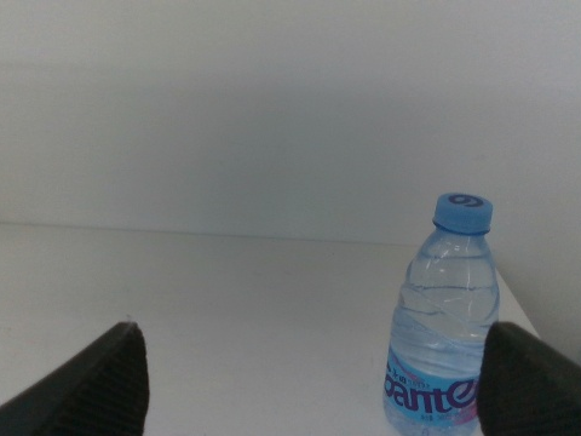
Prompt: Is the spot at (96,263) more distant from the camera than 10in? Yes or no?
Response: Yes

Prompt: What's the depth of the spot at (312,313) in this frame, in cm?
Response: Approximately 50.6cm

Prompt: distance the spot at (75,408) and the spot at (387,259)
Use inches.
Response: Approximately 21.8in

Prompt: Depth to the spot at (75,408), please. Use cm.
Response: Approximately 8.4cm

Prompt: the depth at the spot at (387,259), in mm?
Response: Approximately 620mm

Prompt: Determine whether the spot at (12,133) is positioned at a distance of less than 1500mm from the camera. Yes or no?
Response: Yes

